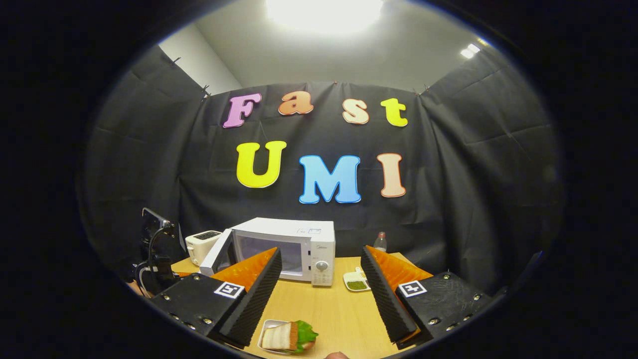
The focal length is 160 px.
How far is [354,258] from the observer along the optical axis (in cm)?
76.7

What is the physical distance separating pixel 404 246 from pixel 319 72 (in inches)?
99.81

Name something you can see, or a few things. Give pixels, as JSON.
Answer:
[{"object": "small white tray", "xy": [266, 326]}, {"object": "pale wooden counter", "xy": [324, 309]}]

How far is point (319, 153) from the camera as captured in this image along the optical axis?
0.902 meters

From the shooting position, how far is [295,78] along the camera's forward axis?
6.350 feet

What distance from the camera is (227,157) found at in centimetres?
88.7

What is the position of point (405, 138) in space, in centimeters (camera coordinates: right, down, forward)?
(56.5, -33.2, 91.2)

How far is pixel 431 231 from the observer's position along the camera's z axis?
791 mm

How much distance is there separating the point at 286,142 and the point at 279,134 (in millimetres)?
80

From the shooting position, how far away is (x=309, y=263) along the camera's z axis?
517 mm

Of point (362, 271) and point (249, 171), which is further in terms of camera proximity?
point (249, 171)

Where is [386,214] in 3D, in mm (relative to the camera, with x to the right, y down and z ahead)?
(384, 209, 857)

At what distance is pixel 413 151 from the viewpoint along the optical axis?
89.7 centimetres

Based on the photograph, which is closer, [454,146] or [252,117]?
[454,146]

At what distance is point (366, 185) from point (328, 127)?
454 mm

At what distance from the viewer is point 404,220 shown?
2.769 feet

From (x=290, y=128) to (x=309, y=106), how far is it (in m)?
0.215
